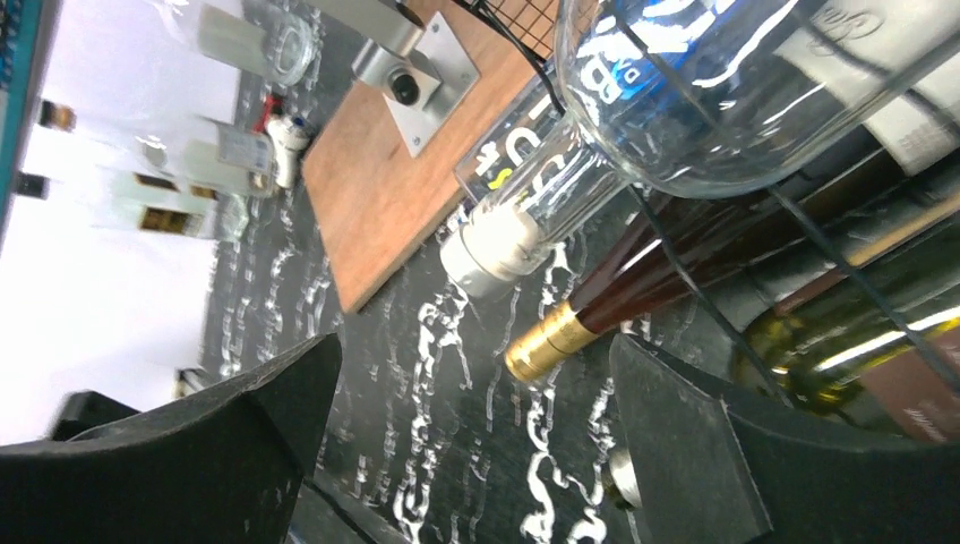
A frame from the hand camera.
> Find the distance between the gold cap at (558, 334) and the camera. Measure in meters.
0.294 m
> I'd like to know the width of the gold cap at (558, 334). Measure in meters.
0.026 m
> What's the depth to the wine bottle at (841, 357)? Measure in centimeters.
17.8 cm
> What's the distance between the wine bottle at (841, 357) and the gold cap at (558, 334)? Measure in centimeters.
14.5 cm
